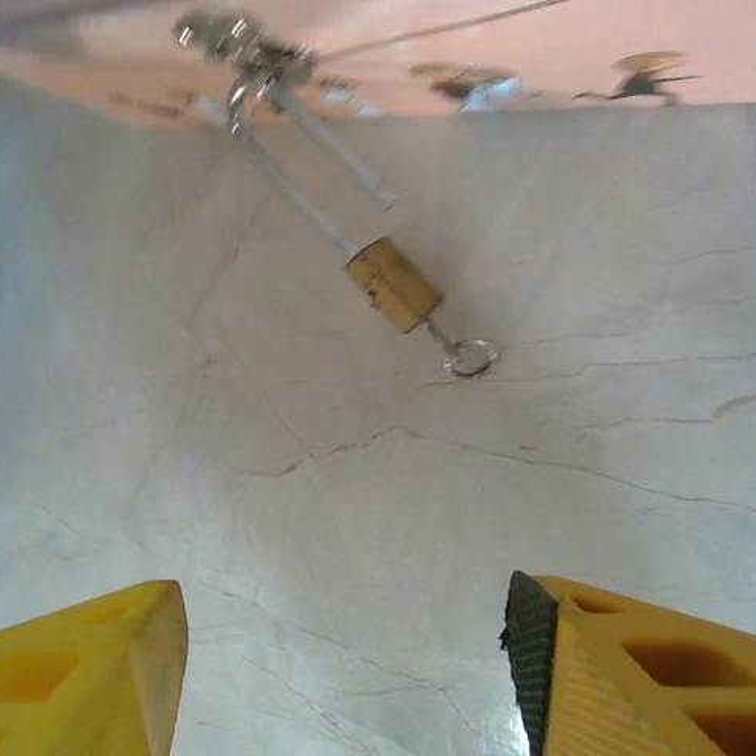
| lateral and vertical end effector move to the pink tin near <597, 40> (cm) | right 5.2, up 7.9 |
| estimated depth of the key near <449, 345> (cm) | 19.3 |
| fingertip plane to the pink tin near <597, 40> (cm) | 7.6 |
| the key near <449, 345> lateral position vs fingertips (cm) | right 3.3 |
